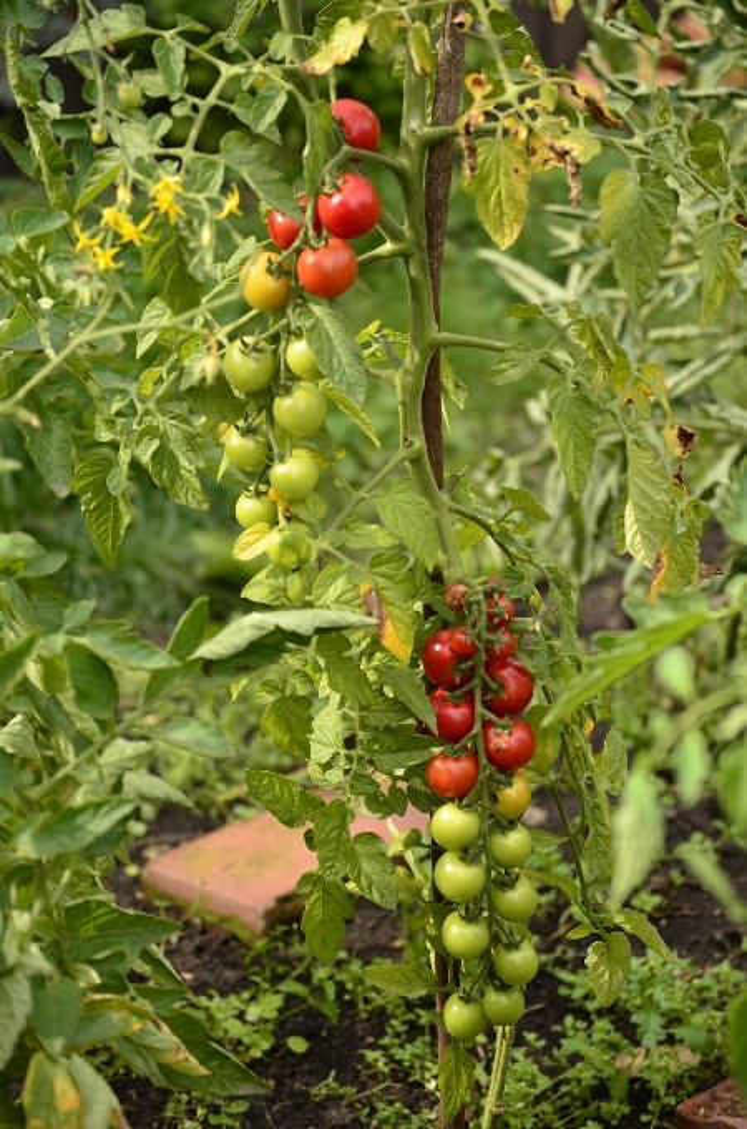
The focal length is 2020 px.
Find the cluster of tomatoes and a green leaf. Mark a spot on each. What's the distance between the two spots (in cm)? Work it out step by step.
Cluster of tomatoes: at (472, 829), depth ~ 101.6 cm
Green leaf: at (273, 621), depth ~ 92.0 cm
Offset in the image plane ~ 14.3 cm
Depth offset = 101.6 - 92.0 = 9.6 cm
Distance = sqrt(offset in the image plane**2 + depth offset**2) = sqrt(14.3**2 + 9.6**2) = 17.2 cm
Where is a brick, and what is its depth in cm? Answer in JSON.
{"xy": [249, 869], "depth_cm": 157.4}
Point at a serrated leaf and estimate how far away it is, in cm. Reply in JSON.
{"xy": [646, 505], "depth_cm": 107.0}
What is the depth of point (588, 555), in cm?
174.9
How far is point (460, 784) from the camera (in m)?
1.024
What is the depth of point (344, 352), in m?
0.958
